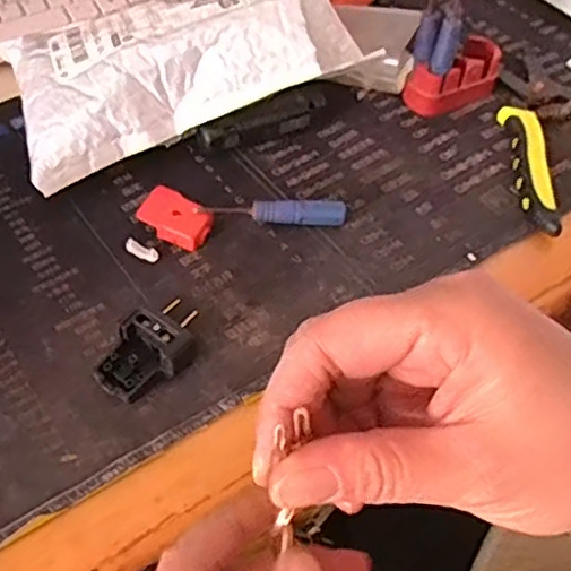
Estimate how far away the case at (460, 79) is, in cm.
46.9
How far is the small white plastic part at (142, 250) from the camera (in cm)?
40.8
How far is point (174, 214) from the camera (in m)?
0.411
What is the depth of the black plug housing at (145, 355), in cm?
35.9
